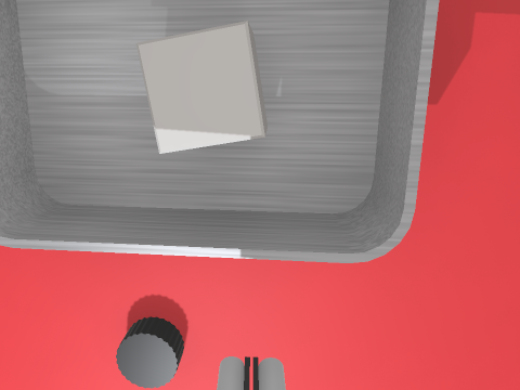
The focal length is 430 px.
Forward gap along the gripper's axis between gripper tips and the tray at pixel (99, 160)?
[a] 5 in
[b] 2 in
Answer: [b]
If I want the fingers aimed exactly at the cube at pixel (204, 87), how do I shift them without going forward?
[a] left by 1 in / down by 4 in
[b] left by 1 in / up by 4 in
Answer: [b]
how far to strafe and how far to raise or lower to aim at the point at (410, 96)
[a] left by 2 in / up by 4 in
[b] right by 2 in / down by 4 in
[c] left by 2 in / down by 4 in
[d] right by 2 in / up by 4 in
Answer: [d]
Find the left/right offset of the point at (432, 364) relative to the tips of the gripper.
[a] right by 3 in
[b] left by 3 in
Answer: [a]
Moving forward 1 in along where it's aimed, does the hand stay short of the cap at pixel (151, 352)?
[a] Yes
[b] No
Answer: [a]
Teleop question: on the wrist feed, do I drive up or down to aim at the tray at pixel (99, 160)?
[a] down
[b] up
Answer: [b]
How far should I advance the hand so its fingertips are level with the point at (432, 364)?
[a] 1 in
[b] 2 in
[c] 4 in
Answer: [b]
